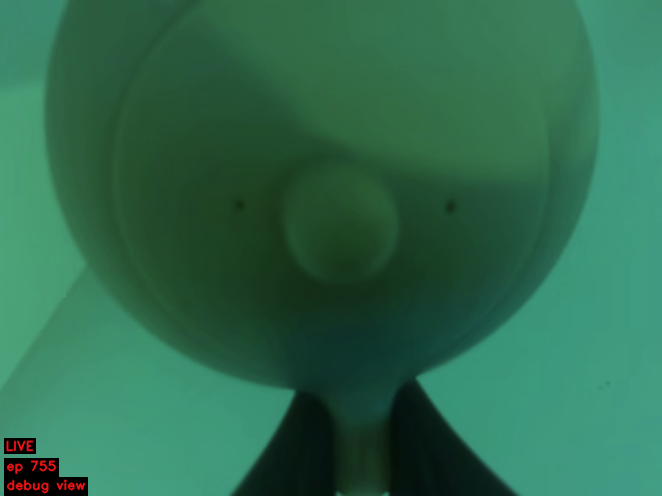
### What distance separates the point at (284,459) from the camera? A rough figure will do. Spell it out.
nine centimetres

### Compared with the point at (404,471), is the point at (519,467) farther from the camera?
yes

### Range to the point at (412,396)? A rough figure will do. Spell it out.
eleven centimetres

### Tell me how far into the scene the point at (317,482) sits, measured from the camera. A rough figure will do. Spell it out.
eight centimetres

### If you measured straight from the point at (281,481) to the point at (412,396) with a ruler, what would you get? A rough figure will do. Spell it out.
three centimetres

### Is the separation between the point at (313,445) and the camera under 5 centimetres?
no

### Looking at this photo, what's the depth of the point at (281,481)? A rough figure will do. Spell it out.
eight centimetres

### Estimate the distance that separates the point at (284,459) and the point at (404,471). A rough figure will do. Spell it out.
two centimetres

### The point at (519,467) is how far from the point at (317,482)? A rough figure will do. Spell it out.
nineteen centimetres

